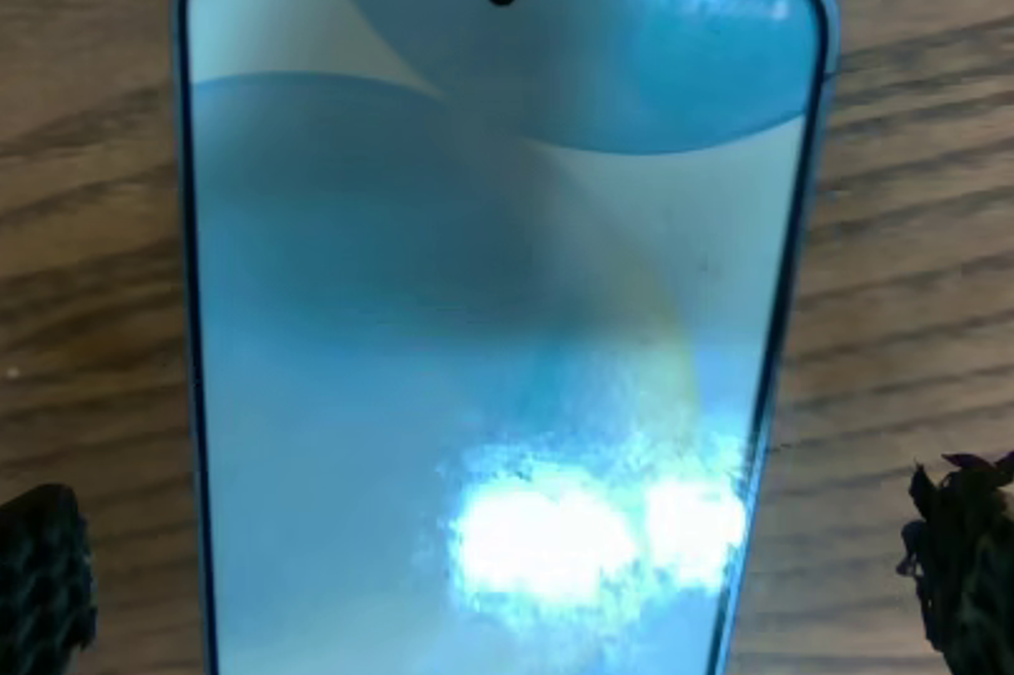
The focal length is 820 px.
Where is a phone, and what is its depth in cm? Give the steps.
Pixel: (498, 124)
Endpoints: (189, 312), (786, 312)
Size in the image = 786 - 189 = 597 px
Real size ≈ 7.5 cm
Depth = focal length * real size / size in the image = 820 * 7.5 / 597 = 10.3 cm
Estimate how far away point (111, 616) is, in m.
0.13
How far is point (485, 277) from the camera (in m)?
0.10
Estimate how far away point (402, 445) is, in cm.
10.8
